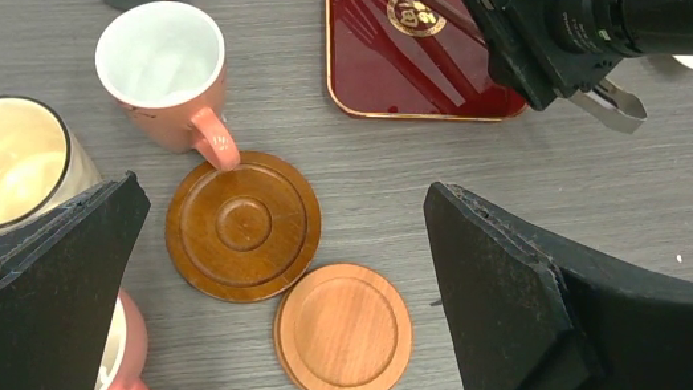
Question: In a left-right flipped copy of this image, is the cream mug @ (3,162) to the right or left of the gripper?
Answer: right

Question: If one person said the cream mug @ (3,162) is left of the pink mug @ (162,49) and another said the pink mug @ (162,49) is left of the cream mug @ (3,162), which claim would be right, the first claim or the second claim?
Answer: the first claim

